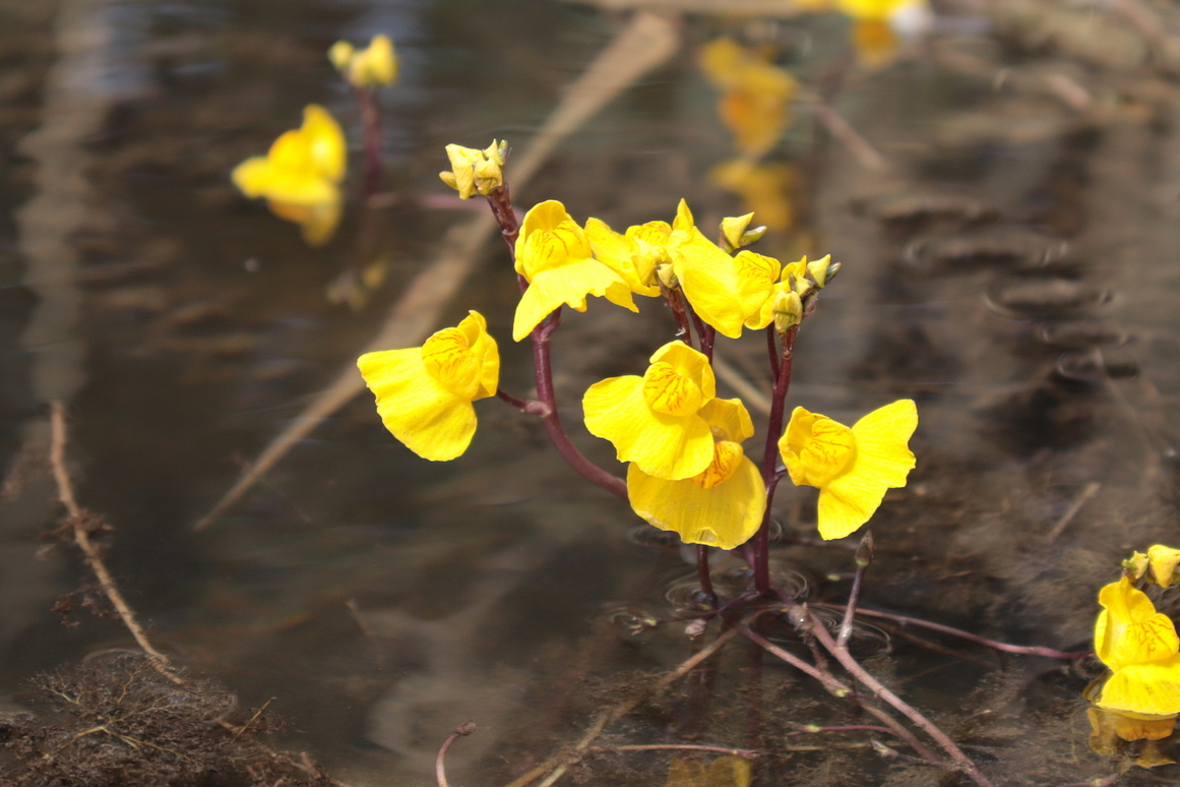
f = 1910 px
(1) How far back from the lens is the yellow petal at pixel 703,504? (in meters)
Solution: 0.21 meters
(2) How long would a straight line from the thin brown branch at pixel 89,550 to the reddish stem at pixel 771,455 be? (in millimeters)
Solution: 88 millimeters
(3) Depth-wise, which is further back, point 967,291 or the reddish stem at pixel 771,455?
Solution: Point 967,291
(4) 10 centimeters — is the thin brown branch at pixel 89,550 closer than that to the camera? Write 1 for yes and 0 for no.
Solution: 0
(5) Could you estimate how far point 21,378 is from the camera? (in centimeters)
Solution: 27 centimeters
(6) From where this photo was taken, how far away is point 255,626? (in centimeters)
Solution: 23 centimeters
